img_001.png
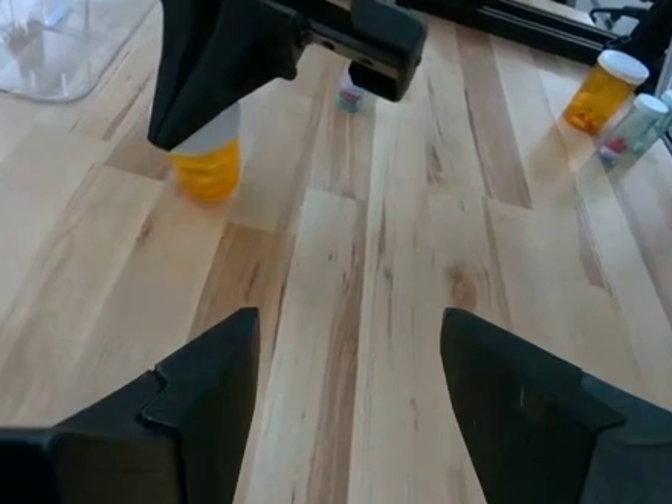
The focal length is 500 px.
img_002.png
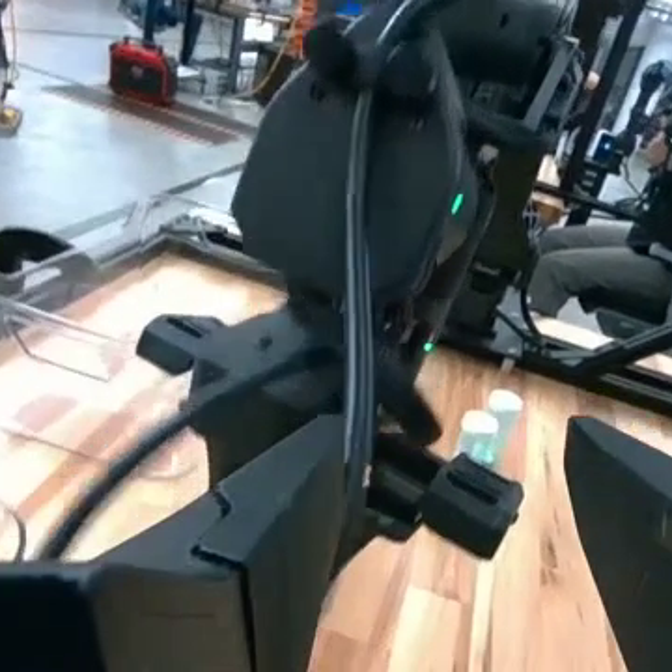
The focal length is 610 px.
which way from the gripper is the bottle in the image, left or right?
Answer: Right.
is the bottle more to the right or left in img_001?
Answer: Left.
